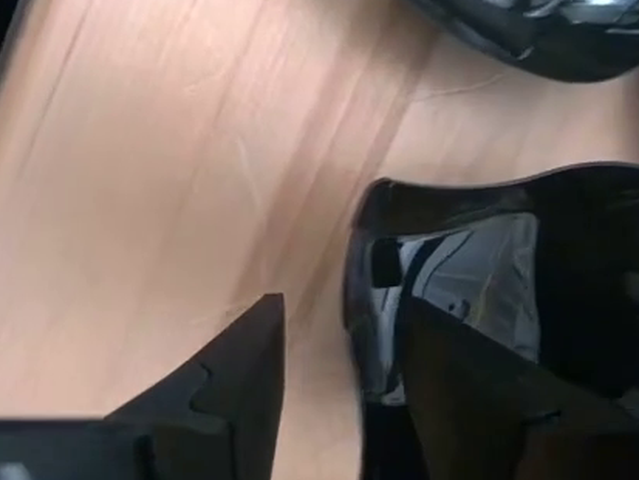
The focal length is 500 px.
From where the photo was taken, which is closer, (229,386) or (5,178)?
(229,386)

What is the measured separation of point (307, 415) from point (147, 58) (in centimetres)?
10.4

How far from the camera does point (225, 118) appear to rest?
0.126 metres

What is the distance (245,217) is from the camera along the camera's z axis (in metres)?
0.130

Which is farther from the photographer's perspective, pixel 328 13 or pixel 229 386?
pixel 328 13

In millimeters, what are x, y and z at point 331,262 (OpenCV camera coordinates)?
(3, 6, 138)

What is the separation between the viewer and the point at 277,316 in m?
0.090

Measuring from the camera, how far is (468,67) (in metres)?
0.136

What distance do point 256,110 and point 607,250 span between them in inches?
3.82

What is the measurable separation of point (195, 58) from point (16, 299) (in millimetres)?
75

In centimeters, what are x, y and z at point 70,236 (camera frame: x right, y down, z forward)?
(-6.2, -0.1, 12.2)

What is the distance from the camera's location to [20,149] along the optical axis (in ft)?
0.382

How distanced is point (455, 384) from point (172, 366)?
8.1 centimetres

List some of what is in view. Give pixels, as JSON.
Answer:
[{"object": "mini shaped plate", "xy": [525, 299]}]

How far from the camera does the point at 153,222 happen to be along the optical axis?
12.6cm

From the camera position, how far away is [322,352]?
0.142 meters

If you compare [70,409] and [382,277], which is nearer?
[382,277]

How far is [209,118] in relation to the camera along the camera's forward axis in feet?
0.410
